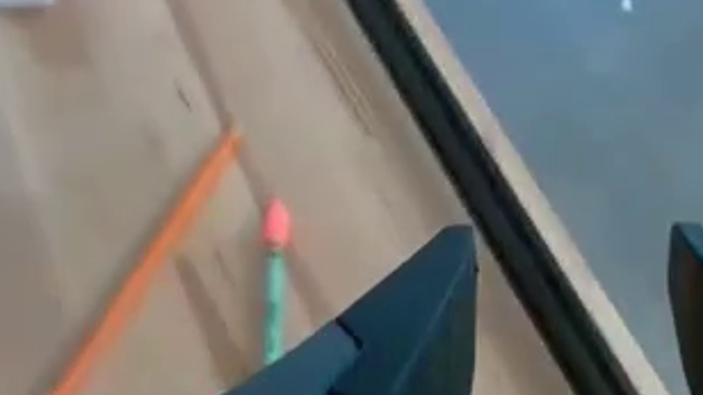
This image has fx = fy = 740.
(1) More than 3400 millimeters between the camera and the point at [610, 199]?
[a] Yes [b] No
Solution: [b] No
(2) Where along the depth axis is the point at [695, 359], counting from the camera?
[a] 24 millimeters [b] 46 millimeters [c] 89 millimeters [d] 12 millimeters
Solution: [c] 89 millimeters
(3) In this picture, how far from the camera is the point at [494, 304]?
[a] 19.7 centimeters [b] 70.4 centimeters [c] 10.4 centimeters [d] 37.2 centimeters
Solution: [d] 37.2 centimeters
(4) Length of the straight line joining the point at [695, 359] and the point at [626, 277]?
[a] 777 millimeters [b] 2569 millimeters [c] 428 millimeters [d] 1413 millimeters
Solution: [d] 1413 millimeters
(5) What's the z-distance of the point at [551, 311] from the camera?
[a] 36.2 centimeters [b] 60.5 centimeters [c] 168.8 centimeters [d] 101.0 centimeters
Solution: [a] 36.2 centimeters
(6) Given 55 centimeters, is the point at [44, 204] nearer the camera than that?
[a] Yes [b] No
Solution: [a] Yes
